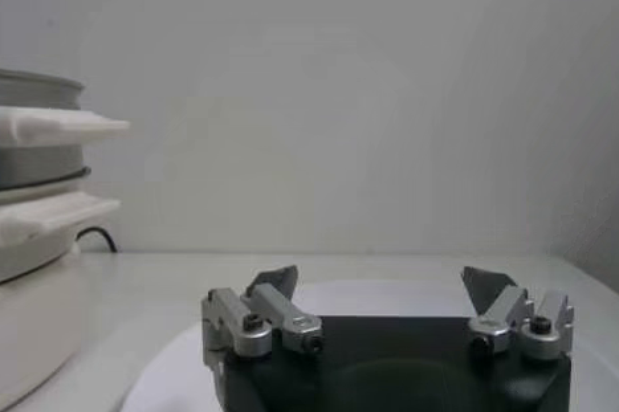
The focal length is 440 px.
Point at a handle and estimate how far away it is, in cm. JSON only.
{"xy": [13, 126], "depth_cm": 24.7}
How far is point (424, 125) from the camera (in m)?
0.618
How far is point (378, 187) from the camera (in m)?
0.629
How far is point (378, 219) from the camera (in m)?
0.636
